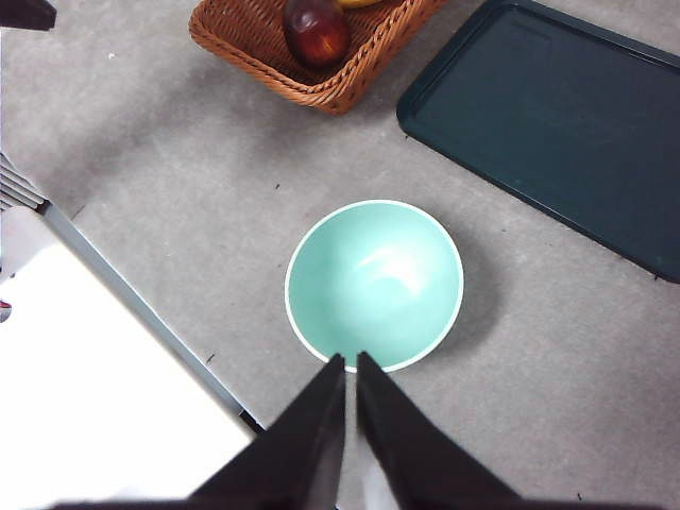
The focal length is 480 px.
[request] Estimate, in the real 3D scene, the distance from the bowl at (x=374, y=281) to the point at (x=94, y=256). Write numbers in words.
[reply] Twenty-seven centimetres.
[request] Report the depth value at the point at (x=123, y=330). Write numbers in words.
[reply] Forty-one centimetres.
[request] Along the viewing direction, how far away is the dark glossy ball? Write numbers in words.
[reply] Forty-one centimetres.
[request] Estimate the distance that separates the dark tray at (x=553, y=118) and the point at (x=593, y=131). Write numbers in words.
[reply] Three centimetres.
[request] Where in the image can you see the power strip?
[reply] No power strip in view.
